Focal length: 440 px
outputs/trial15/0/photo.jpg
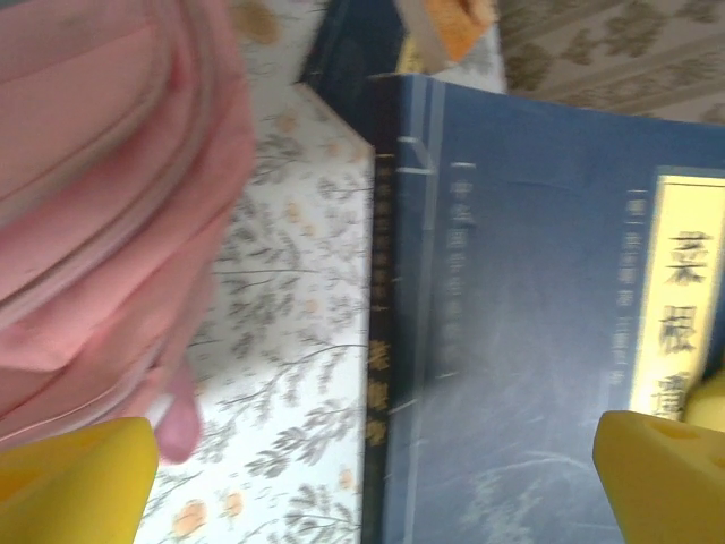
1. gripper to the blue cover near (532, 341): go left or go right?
right
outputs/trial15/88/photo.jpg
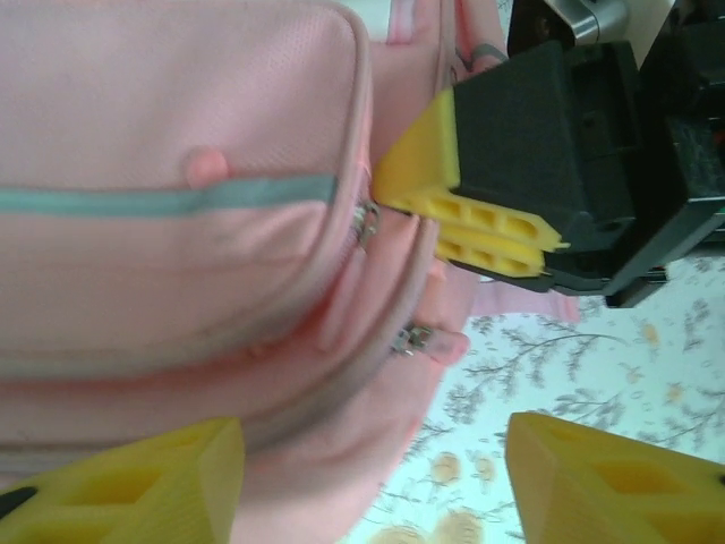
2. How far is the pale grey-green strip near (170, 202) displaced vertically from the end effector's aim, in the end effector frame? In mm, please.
up by 29
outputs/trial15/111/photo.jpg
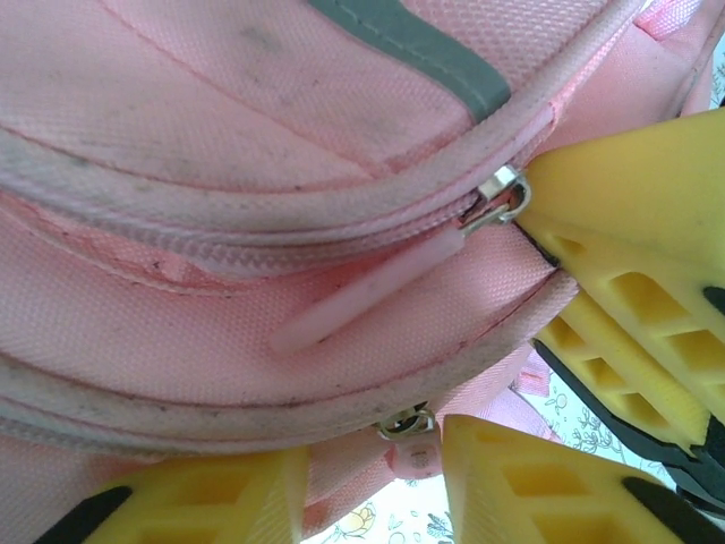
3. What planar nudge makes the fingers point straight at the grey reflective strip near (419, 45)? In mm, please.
right by 7, up by 74
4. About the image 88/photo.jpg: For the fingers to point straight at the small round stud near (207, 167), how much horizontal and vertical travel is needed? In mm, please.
left by 56, up by 39
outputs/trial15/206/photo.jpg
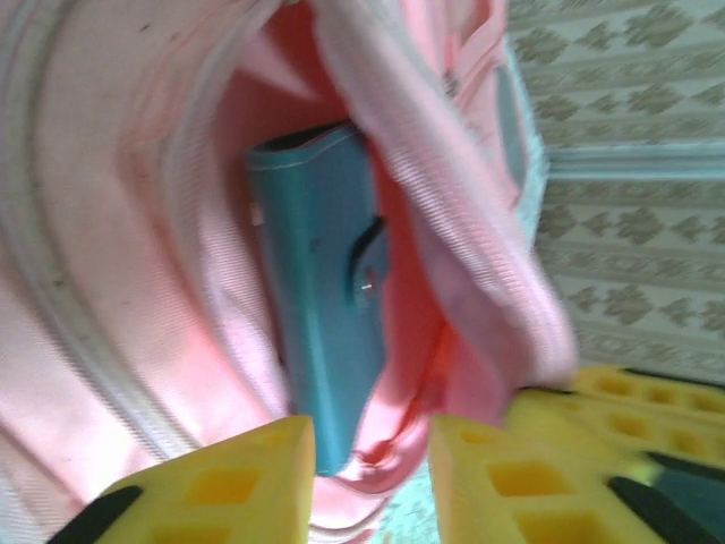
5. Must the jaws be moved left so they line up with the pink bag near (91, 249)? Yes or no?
yes
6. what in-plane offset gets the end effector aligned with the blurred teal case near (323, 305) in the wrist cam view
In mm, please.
left by 15, up by 3
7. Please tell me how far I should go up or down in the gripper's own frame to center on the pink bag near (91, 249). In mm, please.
up by 30
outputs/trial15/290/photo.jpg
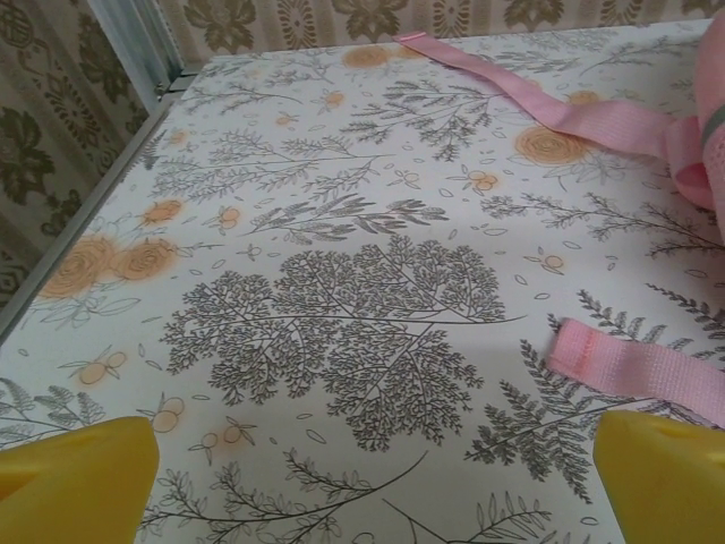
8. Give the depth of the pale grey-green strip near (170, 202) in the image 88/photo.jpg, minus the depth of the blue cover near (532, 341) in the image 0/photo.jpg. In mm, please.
34
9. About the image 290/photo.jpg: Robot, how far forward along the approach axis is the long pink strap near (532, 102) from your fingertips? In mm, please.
241
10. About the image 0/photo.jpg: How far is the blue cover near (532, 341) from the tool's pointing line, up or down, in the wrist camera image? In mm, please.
up by 6
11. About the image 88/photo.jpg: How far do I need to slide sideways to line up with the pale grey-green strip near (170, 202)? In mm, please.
left by 68
